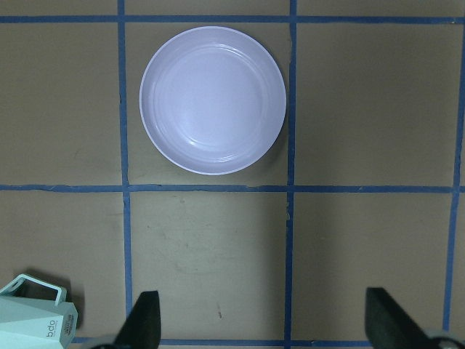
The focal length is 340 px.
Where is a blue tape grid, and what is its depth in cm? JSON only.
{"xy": [121, 18], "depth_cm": 47.7}
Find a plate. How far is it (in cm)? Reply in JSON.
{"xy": [212, 97], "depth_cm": 48.1}
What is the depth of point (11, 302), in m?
0.469
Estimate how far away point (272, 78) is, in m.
0.466
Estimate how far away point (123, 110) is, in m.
0.490
